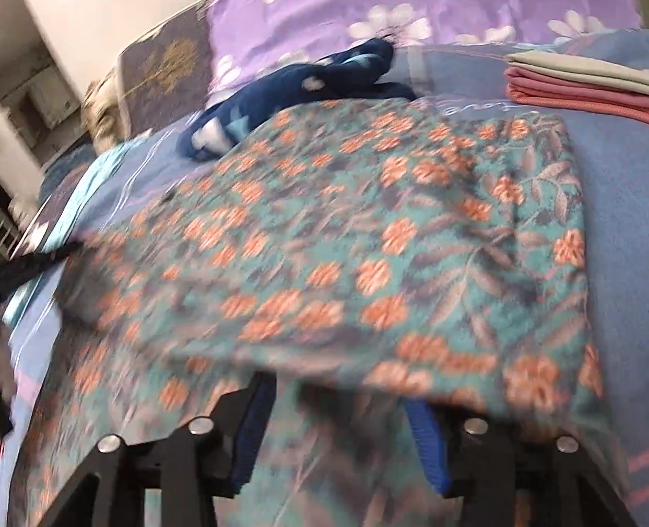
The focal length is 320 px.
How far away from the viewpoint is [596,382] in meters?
0.069

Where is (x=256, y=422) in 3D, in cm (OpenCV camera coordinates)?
(-2.0, 4.7, 8.5)

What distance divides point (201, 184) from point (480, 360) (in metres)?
0.299

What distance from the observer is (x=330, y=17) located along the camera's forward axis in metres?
0.735

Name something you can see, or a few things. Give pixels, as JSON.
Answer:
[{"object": "floral garment", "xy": [336, 244]}]

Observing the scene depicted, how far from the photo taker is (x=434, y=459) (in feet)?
0.219

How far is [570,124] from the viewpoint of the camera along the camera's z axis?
6.64 inches

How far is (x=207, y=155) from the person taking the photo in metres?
0.462

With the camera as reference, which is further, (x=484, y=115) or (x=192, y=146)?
(x=192, y=146)

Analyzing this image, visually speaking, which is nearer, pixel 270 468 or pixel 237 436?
pixel 237 436

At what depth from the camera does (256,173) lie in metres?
0.267

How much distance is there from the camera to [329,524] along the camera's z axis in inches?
3.27

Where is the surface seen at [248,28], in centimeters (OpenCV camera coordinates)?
(-25.4, -77.8, 82.8)

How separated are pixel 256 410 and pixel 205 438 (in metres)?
0.021

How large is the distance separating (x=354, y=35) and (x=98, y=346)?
923 millimetres

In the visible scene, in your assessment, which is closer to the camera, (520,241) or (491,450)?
(491,450)

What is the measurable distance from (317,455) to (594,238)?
14.9 centimetres

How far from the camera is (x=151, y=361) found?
16.3cm
